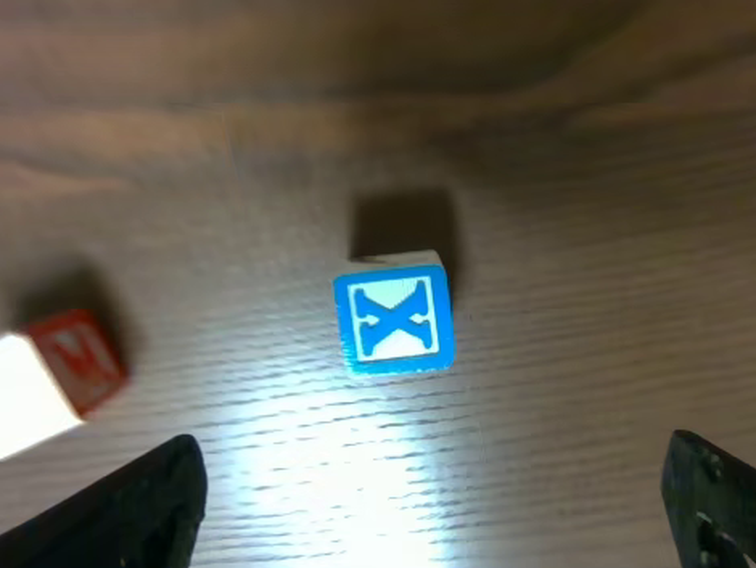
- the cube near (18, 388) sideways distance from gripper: 11.1cm to the left.
